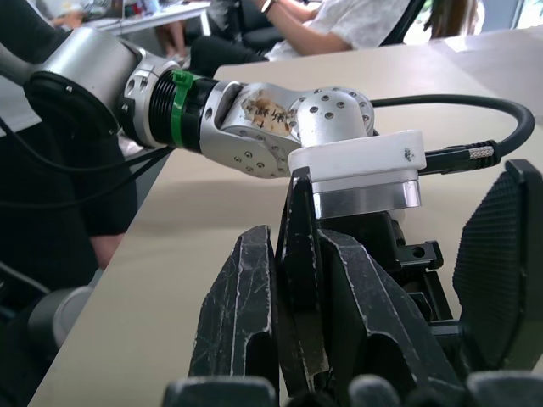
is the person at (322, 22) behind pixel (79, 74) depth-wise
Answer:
Yes
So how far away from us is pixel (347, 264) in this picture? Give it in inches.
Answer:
Around 2.8 in
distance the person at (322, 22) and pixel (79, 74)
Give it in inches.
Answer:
Around 42.2 in
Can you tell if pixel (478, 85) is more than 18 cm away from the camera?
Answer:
Yes
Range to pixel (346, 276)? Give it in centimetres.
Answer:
Around 6.8 cm
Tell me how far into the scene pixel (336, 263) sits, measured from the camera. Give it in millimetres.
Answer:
Around 75 mm
